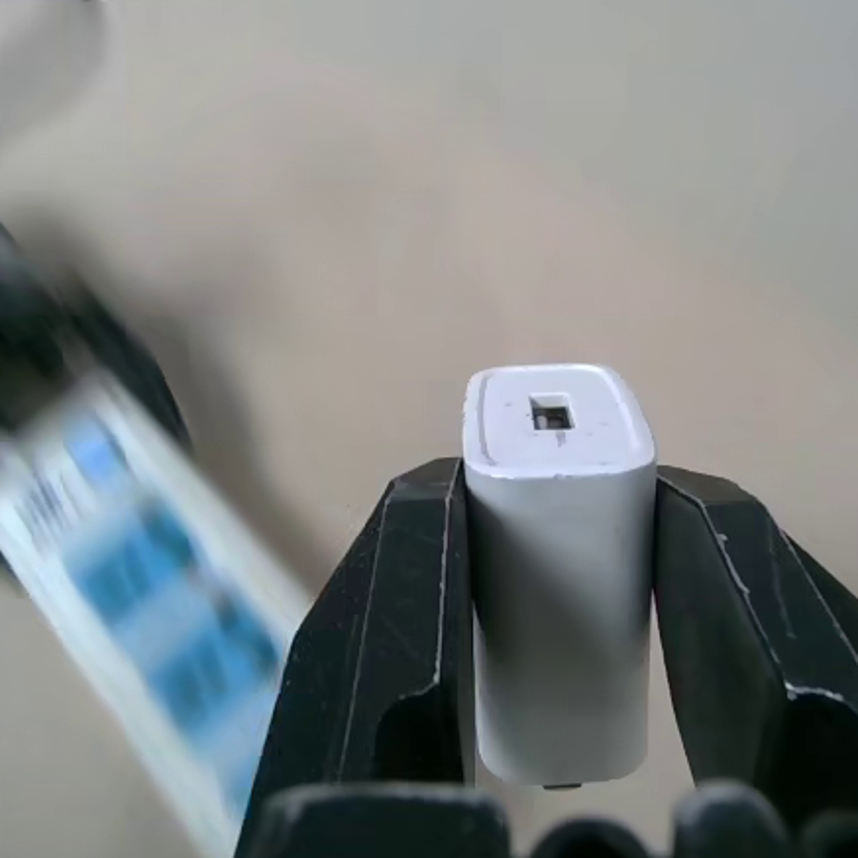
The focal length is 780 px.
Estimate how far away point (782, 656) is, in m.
0.063
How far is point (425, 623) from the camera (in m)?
0.064
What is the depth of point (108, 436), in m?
0.268
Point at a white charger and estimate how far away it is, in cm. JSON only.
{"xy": [560, 568], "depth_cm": 8.7}
